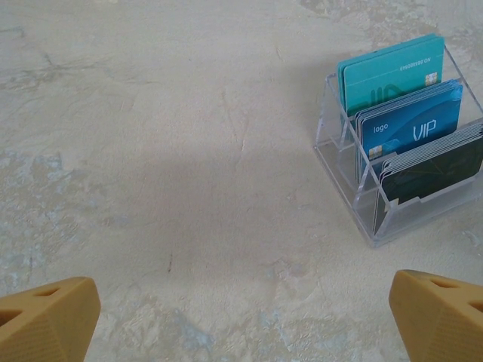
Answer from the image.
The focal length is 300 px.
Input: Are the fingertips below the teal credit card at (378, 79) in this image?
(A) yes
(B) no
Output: A
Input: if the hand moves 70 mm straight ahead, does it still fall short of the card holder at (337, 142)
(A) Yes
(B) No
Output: A
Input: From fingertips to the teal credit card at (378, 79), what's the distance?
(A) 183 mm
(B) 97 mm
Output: A
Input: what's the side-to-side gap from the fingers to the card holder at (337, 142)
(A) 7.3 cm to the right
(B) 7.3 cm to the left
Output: A
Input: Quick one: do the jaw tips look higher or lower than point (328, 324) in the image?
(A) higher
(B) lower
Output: A
